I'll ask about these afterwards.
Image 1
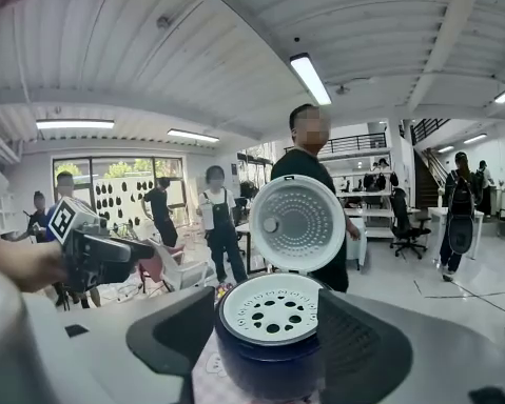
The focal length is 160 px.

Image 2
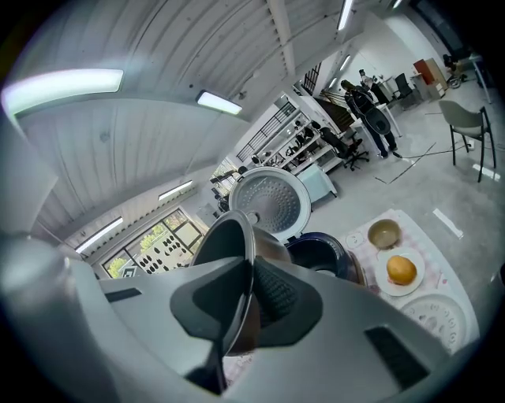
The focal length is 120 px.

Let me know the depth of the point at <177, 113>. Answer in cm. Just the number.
135.0
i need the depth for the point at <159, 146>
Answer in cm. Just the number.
160.9
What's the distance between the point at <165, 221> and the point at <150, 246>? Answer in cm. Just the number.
105.0
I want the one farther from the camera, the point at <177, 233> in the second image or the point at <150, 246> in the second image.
point at <177, 233> in the second image
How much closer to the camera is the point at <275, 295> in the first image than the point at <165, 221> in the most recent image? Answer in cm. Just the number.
340.9
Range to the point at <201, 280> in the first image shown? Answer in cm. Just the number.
153.5
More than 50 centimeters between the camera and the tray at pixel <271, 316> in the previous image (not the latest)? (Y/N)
N
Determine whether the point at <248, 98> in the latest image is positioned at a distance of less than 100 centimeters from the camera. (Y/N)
N
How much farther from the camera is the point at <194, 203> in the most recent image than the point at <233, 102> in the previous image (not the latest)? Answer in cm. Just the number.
198.3
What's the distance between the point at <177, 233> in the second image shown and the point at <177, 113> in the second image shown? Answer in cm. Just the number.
393.7
